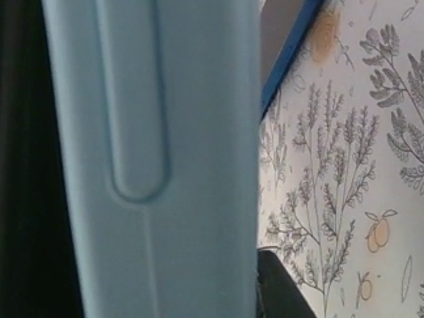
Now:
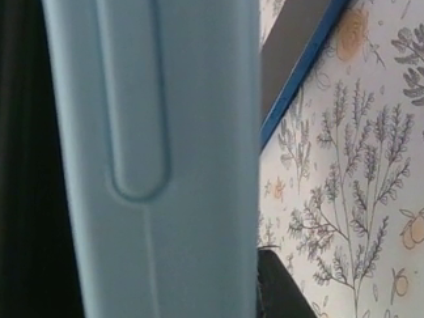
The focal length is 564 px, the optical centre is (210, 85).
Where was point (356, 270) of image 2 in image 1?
[326, 274]
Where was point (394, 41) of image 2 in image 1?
[362, 42]
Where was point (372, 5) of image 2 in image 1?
[343, 6]
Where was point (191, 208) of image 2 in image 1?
moved
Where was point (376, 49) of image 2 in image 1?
[346, 50]
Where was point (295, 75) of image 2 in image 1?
[272, 77]
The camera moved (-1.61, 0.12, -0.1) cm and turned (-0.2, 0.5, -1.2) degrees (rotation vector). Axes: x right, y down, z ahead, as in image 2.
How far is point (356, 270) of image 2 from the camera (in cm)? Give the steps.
Same point in image 1: (326, 274)
Lens distortion: small
Without the rotation = (326, 274) rotated by (0.2, -0.5, 1.2) degrees = (317, 274)
Parallax in x = 317 - 356 = -39 px
Pixels from centre = 317 - 210 = 107 px
Depth = (focal length * move right - pixels from centre * move ahead) / parallax = (564 * (-1.61) - 107 * (-0.1)) / (-39) = (-908.04 - (-10.7)) / (-39) = -897.34 / (-39) = 23.0 cm
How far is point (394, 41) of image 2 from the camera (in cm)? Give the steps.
Same point in image 1: (362, 42)
Lens distortion: small
Without the rotation = (362, 42) rotated by (0.2, -0.5, 1.2) degrees = (358, 43)
Parallax in x = 358 - 394 = -36 px
Pixels from centre = 358 - 210 = 148 px
Depth = (focal length * move right - pixels from centre * move ahead) / parallax = (564 * (-1.61) - 148 * (-0.1)) / (-36) = (-908.04 - (-14.8)) / (-36) = -893.24 / (-36) = 24.8 cm
